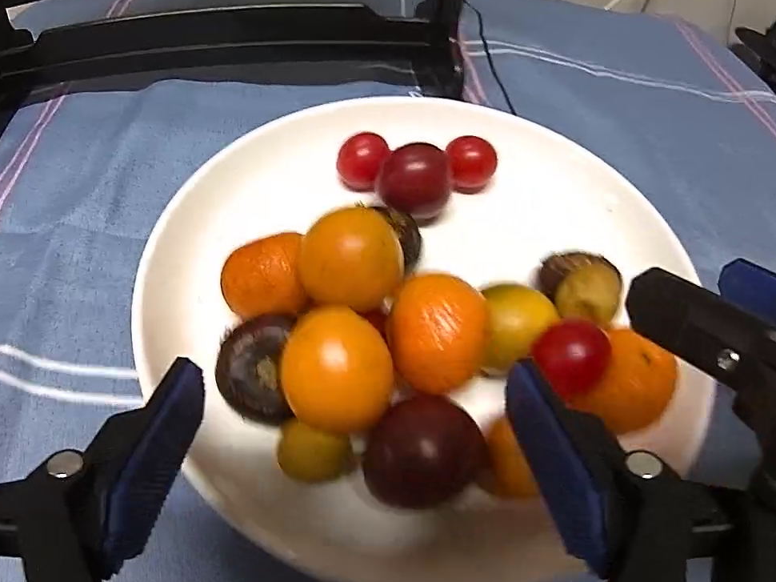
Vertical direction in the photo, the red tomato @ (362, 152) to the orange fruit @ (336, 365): down.
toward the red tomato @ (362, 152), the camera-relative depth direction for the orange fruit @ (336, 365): farther
